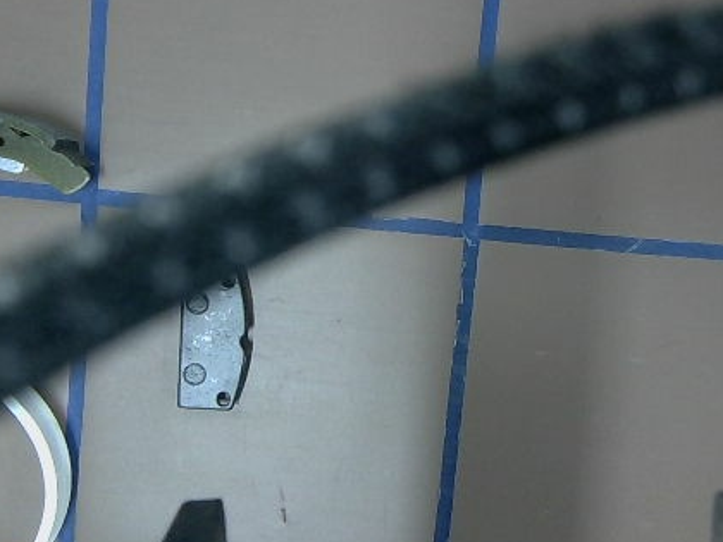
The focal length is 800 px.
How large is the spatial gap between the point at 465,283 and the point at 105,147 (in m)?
0.239

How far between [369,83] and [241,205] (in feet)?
0.972

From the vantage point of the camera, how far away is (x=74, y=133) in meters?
0.500

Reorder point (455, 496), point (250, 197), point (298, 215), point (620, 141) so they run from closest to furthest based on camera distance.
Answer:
point (298, 215) → point (250, 197) → point (620, 141) → point (455, 496)

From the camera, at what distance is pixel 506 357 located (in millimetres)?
507

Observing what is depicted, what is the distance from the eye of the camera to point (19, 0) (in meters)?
0.491

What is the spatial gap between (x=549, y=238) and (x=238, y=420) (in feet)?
0.752

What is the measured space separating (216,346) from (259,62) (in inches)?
7.00

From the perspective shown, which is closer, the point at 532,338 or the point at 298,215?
the point at 298,215

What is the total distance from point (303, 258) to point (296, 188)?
1.019 feet

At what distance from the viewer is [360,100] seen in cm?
49.0

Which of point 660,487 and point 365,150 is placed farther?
point 660,487

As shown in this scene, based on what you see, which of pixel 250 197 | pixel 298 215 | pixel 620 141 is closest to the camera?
pixel 298 215

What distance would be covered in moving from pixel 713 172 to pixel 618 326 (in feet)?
0.370

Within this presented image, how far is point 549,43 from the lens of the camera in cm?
48.0

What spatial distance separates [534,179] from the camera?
19.37 inches

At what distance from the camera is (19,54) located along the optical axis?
1.624 feet

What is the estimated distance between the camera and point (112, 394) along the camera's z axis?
0.520 metres

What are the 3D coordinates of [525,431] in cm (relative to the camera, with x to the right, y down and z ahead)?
(10.5, 10.2, 51.2)

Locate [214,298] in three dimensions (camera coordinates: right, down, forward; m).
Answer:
(-0.091, 0.017, 0.501)

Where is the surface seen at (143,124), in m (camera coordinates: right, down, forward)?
(-0.135, -0.091, 0.498)

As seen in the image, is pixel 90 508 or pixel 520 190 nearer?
pixel 520 190

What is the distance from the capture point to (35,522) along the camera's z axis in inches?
21.00
